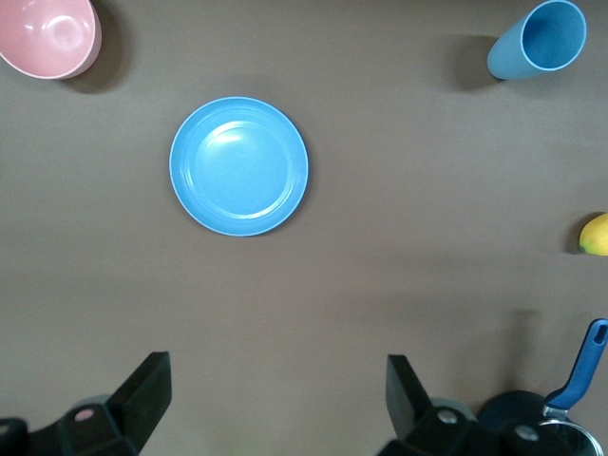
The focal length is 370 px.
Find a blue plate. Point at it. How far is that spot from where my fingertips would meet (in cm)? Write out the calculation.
Where the fingertips would meet: pixel (282, 363), depth ≈ 16.4 cm
Blue plate: pixel (239, 166), depth ≈ 54.4 cm
Ahead = object depth - fingertip depth = 54.4 - 16.4 = 38.0 cm
Right of the fingertips ≈ -8.8 cm
Down from the fingertips ≈ -15.3 cm
Total distance = √(ahead² + right² + down²) = √(38.0² + (-8.8)² + (-15.3)²) = 41.9 cm
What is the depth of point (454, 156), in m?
0.55
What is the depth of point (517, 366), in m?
0.62
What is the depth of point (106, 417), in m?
0.11
